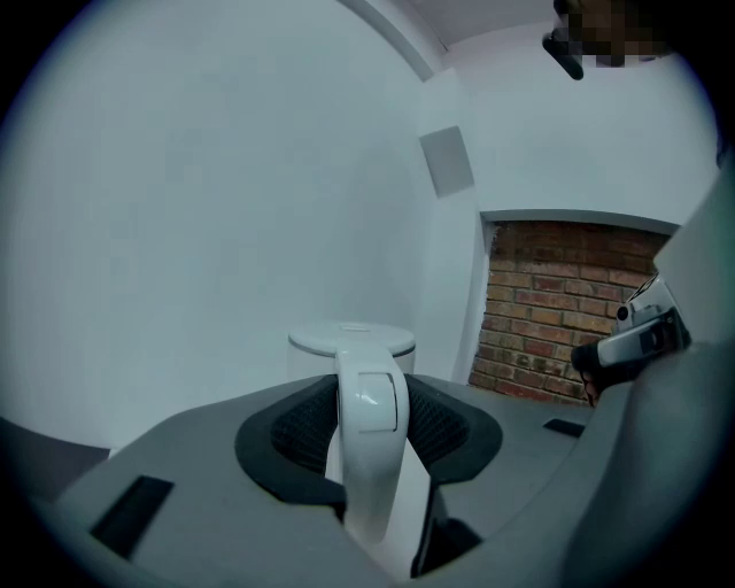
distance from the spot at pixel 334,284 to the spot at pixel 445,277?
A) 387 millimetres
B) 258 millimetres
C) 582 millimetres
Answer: A
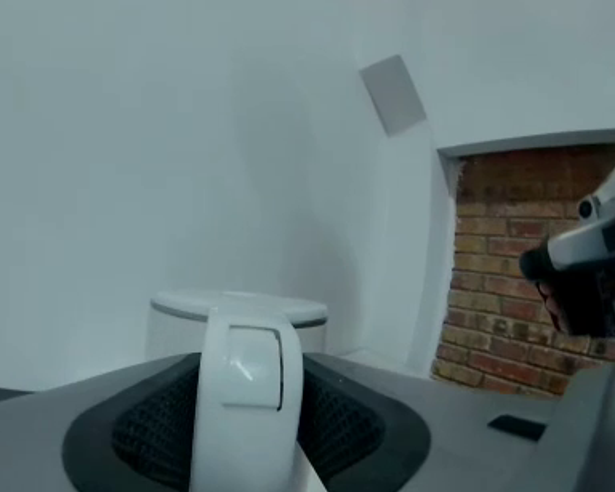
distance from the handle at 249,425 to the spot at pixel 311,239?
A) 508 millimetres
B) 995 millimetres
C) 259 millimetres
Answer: A
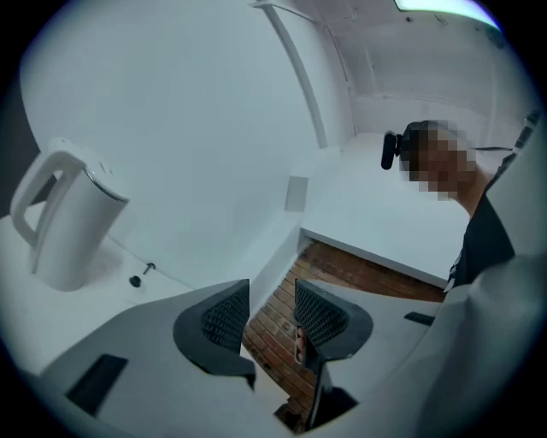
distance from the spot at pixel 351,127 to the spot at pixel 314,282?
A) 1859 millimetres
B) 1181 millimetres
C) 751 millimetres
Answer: A
